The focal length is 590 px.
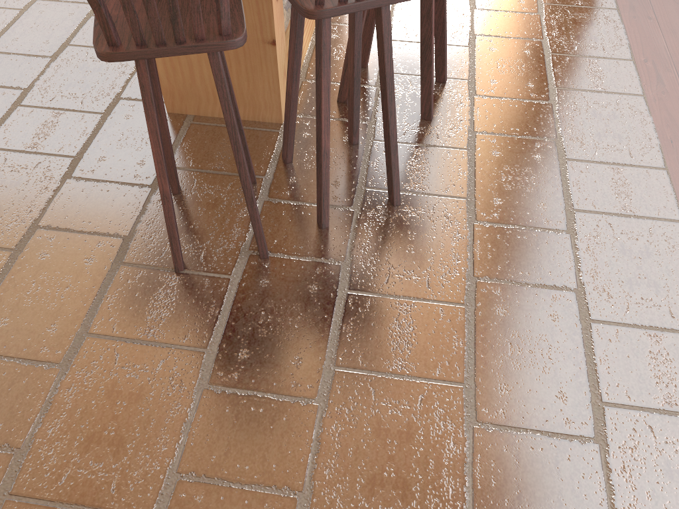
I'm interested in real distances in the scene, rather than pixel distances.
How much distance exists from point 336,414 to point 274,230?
77 cm

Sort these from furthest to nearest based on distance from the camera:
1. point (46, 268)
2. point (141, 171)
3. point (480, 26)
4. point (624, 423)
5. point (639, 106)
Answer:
point (480, 26)
point (639, 106)
point (141, 171)
point (46, 268)
point (624, 423)

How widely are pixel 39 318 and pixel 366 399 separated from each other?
1119 millimetres

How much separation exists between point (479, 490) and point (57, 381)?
1296mm

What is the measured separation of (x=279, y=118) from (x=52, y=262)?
111 cm

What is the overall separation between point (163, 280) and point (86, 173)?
69cm

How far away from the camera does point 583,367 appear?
1.85 meters

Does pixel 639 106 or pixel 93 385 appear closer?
pixel 93 385

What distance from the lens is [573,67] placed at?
9.59ft

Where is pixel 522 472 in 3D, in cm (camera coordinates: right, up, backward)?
(51, -61, -164)

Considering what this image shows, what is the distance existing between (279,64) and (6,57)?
1.53m

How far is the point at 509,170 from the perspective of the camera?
2.44 metres

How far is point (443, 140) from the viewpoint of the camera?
8.39 feet

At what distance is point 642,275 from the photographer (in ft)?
6.85

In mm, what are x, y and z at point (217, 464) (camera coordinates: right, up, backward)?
(-342, -590, -1653)

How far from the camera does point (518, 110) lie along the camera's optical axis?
270cm

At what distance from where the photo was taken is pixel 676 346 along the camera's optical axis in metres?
1.90

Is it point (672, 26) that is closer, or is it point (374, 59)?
point (374, 59)

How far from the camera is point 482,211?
7.50ft

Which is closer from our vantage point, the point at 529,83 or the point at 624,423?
the point at 624,423

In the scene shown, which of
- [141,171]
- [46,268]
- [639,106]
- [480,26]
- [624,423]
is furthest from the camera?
[480,26]

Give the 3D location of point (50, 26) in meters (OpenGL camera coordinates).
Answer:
(-1.55, 1.22, -3.14)

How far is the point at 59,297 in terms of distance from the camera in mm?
2014
